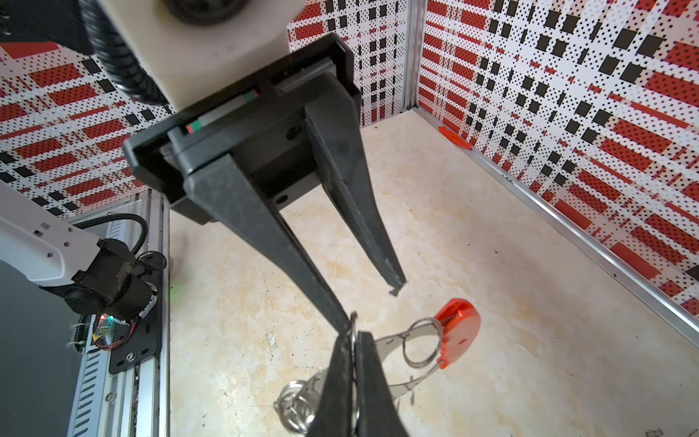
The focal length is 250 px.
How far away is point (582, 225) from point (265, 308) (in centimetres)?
63.5

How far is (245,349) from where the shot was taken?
0.41 meters

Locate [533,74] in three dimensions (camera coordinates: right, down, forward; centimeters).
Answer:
(35.3, -25.9, 47.3)

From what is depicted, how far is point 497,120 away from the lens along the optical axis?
1.918ft

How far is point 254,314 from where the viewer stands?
17.39 inches

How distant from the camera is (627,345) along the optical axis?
363 millimetres

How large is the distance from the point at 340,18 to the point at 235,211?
26.00 inches

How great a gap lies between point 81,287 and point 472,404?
546mm

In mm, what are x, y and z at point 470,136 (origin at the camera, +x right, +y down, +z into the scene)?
(329, -209, 677)

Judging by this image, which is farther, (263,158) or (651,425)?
(651,425)

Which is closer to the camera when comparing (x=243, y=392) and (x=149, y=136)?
(x=149, y=136)

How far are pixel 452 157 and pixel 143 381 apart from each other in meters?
0.72

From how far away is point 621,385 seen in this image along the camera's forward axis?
339 mm

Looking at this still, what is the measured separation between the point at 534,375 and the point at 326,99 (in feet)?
1.46

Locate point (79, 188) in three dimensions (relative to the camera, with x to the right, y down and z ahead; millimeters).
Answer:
(-621, -65, 592)

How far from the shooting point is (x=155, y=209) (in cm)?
61.3

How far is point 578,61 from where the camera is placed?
0.40 m

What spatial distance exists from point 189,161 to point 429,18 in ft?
2.47

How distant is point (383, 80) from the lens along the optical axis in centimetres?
74.3

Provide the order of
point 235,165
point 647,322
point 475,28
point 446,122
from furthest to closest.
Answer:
point 446,122
point 475,28
point 647,322
point 235,165

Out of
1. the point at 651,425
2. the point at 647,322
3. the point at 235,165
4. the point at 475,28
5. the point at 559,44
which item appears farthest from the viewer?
the point at 475,28

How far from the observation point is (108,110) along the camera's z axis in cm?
52.0

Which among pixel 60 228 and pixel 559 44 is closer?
pixel 60 228
